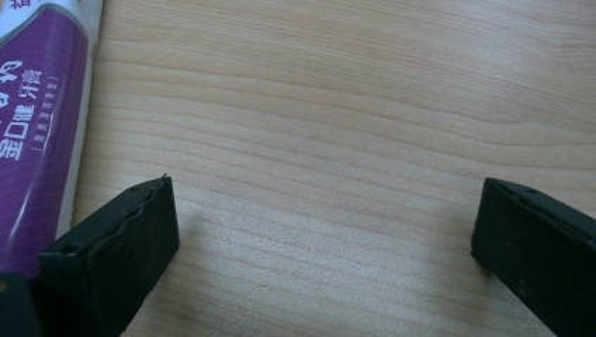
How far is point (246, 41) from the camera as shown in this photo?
137mm

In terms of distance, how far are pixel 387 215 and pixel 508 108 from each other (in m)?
0.07

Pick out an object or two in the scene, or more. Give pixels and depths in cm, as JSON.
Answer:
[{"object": "purple-and-white toothpaste tube", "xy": [35, 127], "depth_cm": 9.0}]

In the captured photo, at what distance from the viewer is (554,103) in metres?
0.12

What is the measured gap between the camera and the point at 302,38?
138mm

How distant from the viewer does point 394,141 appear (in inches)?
4.46

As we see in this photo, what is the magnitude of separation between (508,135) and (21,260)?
6.18 inches

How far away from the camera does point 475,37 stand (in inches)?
5.45

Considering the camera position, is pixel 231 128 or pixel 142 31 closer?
pixel 231 128

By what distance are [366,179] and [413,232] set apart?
0.02 meters

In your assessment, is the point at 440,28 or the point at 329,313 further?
the point at 440,28

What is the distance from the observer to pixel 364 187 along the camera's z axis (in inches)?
4.13

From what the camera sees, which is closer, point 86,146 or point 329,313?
point 329,313

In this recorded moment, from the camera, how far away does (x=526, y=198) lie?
69mm

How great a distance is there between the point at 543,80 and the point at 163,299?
165 millimetres

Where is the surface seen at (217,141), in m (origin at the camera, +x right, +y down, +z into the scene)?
(-0.030, -0.010, 0.114)

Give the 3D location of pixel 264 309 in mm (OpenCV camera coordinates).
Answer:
(-9, 41, 89)

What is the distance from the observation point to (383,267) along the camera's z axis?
9.4 cm
